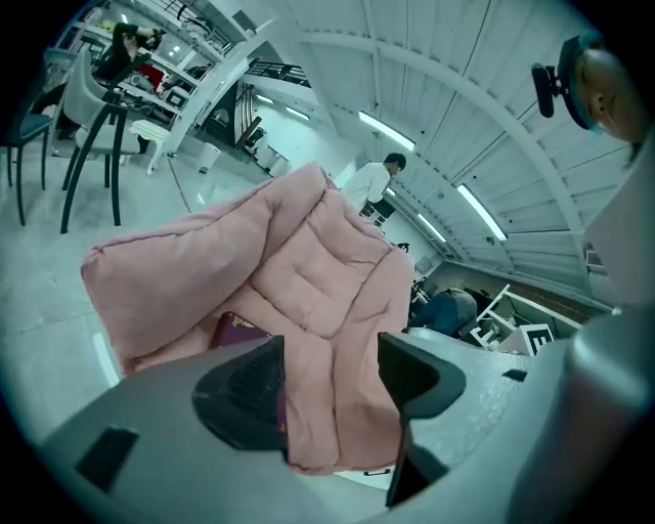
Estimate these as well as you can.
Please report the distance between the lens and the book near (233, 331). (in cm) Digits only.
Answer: 26.0
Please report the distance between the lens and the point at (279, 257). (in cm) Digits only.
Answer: 46.7
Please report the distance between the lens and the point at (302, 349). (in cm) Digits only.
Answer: 40.9
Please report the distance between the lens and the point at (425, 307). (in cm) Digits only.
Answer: 147.4
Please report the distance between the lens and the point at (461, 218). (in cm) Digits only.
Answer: 303.2
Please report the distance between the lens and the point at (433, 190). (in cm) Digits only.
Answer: 317.4
